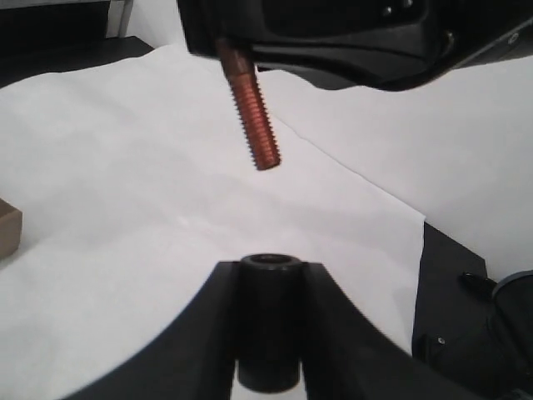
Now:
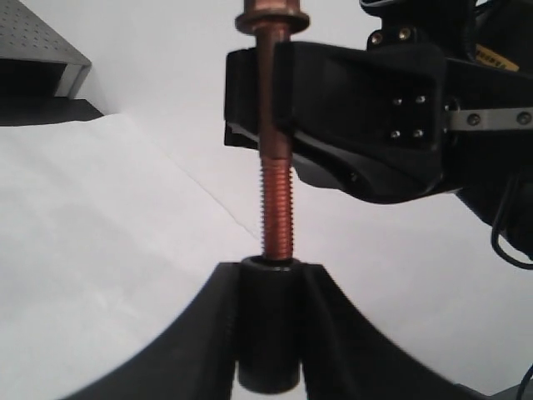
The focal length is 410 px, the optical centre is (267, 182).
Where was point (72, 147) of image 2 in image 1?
[131, 83]
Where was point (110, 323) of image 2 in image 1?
[193, 239]
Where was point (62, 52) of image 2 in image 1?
out of view
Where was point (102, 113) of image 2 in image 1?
[152, 47]
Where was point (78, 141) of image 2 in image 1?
[135, 77]
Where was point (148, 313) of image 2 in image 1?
[226, 228]
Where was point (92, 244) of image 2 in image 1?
[165, 171]
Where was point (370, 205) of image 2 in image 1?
[443, 96]
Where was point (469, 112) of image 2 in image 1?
moved
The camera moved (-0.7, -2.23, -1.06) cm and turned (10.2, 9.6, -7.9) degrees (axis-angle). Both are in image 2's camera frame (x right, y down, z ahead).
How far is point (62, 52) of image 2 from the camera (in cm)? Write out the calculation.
In image 1: out of view, so can't triangulate
Estimated depth ≈ 73.5 cm
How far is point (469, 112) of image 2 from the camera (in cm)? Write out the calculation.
In image 1: it moved, so can't triangulate
Estimated depth ≈ 14.1 cm
